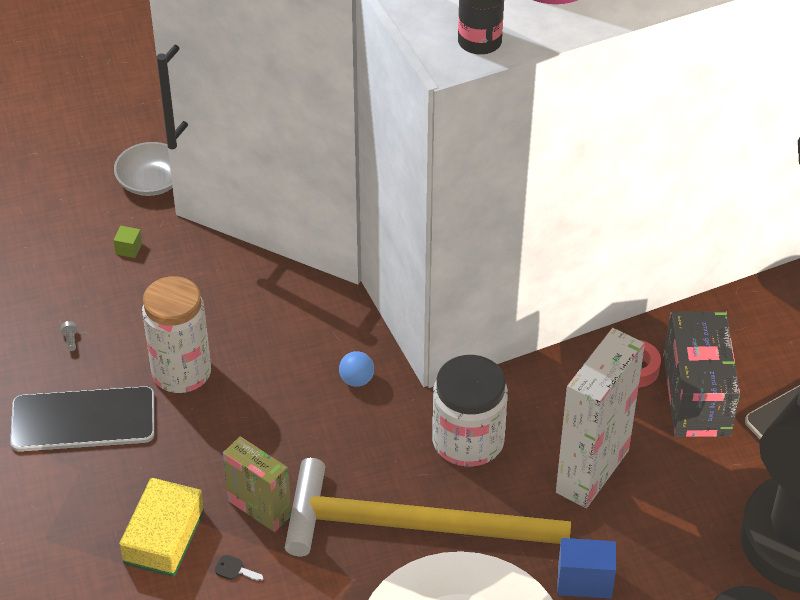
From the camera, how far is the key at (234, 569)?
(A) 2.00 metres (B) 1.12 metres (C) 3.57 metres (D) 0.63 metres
A
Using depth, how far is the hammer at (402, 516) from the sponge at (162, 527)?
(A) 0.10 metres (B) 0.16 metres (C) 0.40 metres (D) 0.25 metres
D
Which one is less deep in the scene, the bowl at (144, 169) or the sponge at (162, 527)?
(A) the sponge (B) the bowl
A
